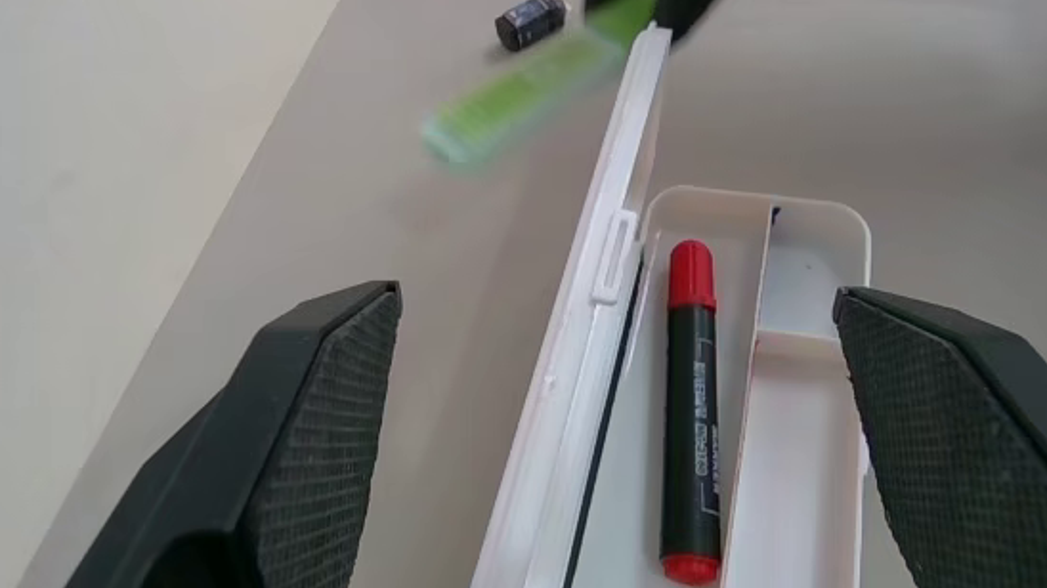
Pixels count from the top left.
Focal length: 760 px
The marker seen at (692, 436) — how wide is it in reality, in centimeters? 1.6 centimeters, roughly.
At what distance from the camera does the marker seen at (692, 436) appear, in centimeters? 24.8 centimeters from the camera.
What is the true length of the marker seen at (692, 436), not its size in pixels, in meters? It measures roughly 0.121 meters.
